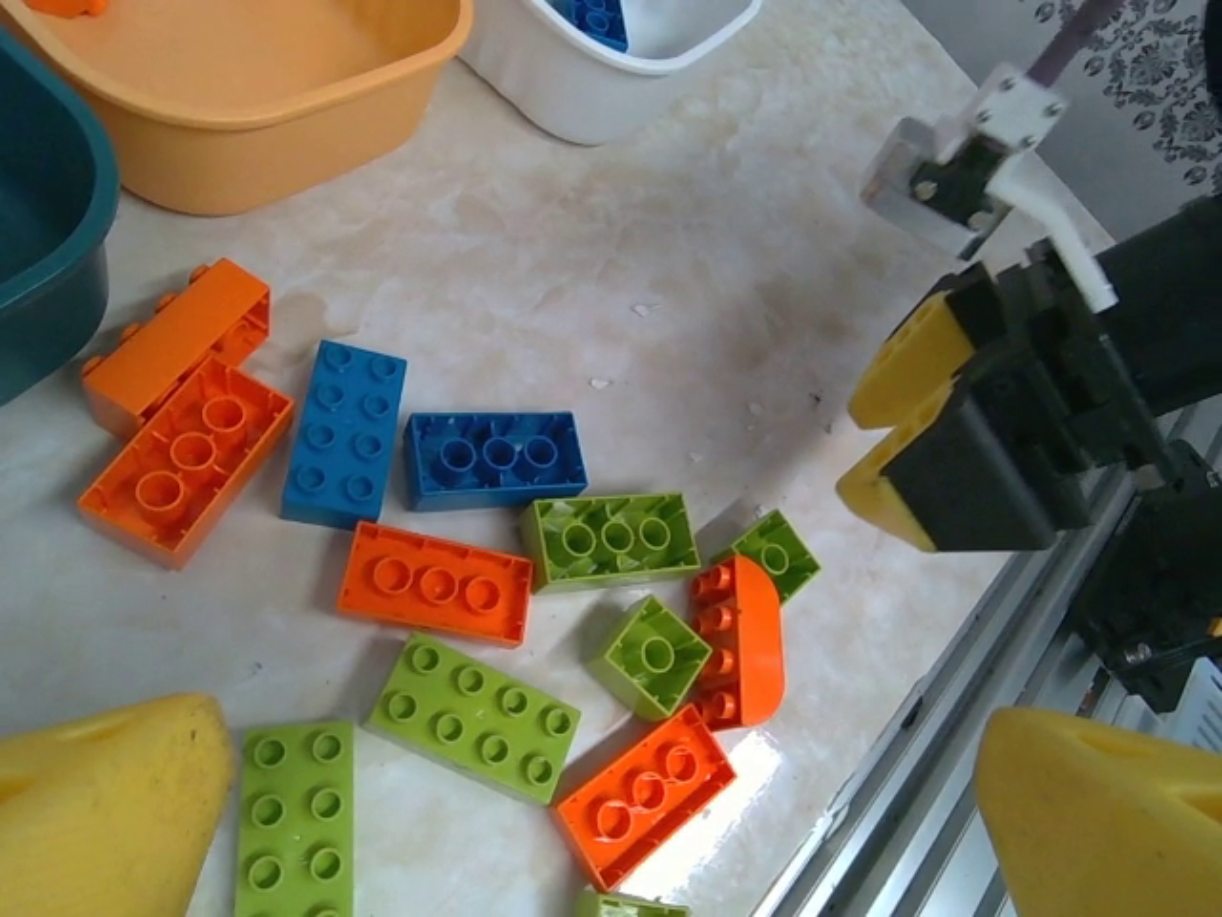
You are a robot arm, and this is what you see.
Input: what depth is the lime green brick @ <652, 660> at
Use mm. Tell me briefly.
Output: Close to 280 millimetres.
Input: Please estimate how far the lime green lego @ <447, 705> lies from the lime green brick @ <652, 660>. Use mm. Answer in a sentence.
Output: It's about 80 millimetres.
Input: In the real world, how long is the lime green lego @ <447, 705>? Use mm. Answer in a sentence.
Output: I make the lime green lego @ <447, 705> about 62 millimetres.
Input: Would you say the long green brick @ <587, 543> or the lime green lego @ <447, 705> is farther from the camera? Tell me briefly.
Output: Farther: the long green brick
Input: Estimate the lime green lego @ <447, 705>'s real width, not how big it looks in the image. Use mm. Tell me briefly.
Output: Close to 32 millimetres.
